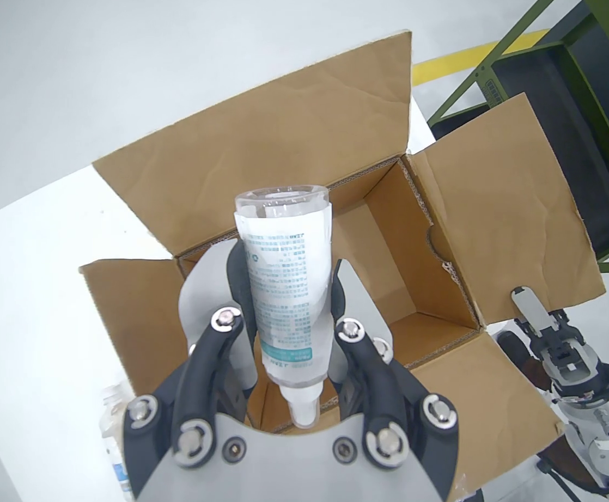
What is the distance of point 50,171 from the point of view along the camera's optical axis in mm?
1026

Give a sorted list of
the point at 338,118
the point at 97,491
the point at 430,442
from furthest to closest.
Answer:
the point at 97,491 > the point at 338,118 > the point at 430,442

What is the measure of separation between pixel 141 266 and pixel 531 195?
37.1 centimetres

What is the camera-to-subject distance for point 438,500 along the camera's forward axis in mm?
52

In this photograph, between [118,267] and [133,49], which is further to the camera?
[133,49]

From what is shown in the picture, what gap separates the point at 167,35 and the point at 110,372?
4.592 ft

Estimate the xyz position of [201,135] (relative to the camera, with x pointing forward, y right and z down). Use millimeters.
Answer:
(229, -91, -102)

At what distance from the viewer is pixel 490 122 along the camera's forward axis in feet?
0.857

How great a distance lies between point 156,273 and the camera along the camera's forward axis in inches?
8.74

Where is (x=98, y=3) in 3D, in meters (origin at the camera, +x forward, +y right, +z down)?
(1.102, -0.951, -1.155)

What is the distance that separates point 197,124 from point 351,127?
152 millimetres

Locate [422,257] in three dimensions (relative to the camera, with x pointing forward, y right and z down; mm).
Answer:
(360, 160, 9)

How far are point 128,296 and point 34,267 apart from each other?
0.425 meters

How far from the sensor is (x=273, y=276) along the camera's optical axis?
11.1 cm

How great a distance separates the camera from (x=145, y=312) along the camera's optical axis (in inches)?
7.35

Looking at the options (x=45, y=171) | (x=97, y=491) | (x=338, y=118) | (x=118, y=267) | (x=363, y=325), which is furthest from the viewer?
(x=45, y=171)

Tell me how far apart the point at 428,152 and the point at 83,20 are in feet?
5.517

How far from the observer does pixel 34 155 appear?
40.02 inches

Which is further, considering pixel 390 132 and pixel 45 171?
pixel 45 171

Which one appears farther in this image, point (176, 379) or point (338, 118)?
point (338, 118)

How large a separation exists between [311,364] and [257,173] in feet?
0.683

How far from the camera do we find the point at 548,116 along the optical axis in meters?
0.793

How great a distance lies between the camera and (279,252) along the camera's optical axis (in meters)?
0.107
